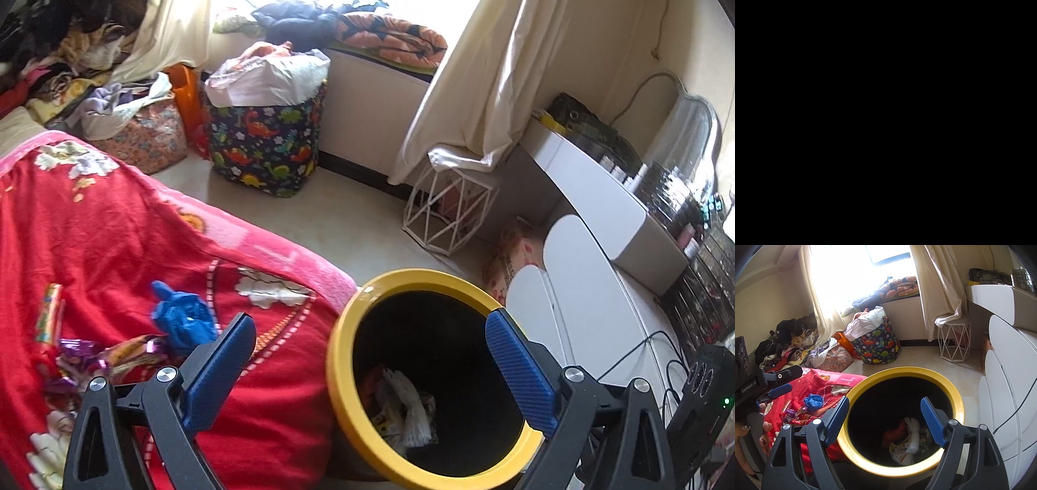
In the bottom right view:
<question>depth from camera for the yellow-white wrapper near 899,452
Roughly is fine. Spell it out.</question>
<answer>Twelve inches.</answer>
<question>What's the depth to the red scrap near 896,433? Roughly is fine. Spell it out.</question>
<answer>Fourteen inches.</answer>
<question>Need depth of pixel 818,283 from the camera. Roughly is fine. Spell it out.</question>
<answer>Forty-eight inches.</answer>
<question>Distance of the crumpled blue bag near 814,401 from the lens? Roughly is fine. Spell it out.</question>
<answer>Twelve inches.</answer>
